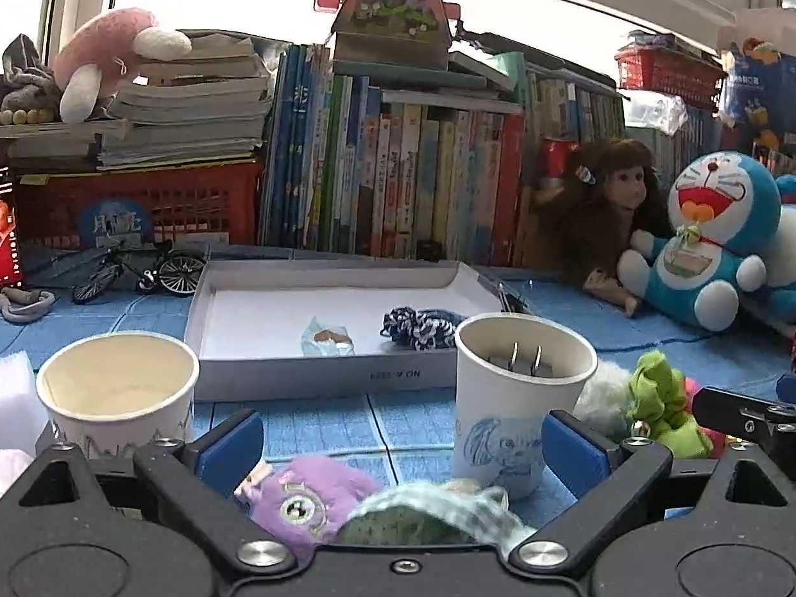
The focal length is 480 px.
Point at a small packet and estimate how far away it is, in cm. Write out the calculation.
Location: (321, 338)
Endpoints: (302, 336), (349, 336)
Span in the image = 349 − 302 = 47 px
True span ≈ 4.1 cm
Depth = focal length × true span ÷ span in the image = 480 × 4.1 ÷ 47 = 41.9 cm
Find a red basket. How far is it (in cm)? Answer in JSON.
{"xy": [645, 70], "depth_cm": 71.2}
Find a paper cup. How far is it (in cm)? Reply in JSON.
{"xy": [503, 408], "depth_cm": 22.9}
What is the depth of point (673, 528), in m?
0.060
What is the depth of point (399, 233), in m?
0.688
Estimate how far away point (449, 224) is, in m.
0.708
